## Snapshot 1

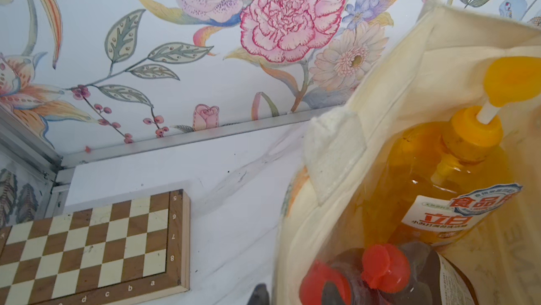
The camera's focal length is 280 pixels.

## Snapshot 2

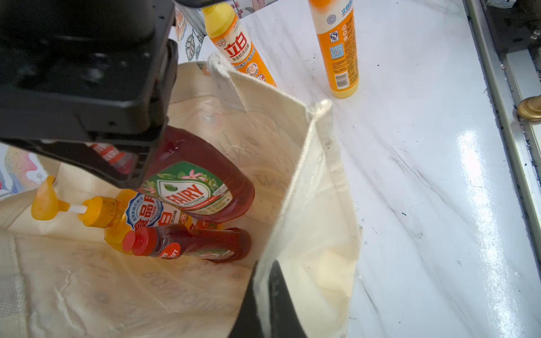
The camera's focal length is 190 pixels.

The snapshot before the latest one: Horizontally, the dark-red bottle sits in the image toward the right.
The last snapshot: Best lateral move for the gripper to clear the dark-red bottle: right.
